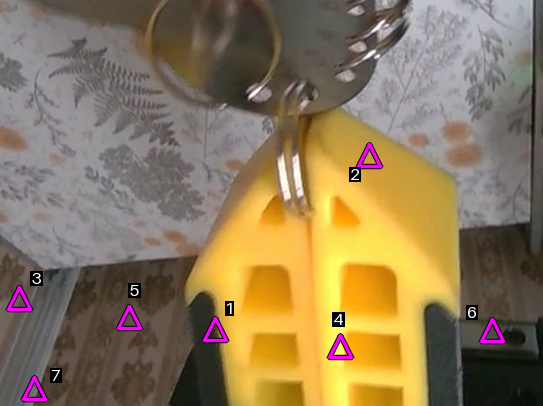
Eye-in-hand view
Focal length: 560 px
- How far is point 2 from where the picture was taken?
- Around 99 mm.
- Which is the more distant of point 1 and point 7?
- Point 7 is farther.
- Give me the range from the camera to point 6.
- About 155 mm.
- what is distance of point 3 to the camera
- 897 mm from the camera.
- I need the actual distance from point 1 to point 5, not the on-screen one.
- Close to 809 mm.
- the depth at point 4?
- I'd estimate 104 mm.
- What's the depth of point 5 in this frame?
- 879 mm or so.
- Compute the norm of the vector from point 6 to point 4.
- Just about 71 mm.
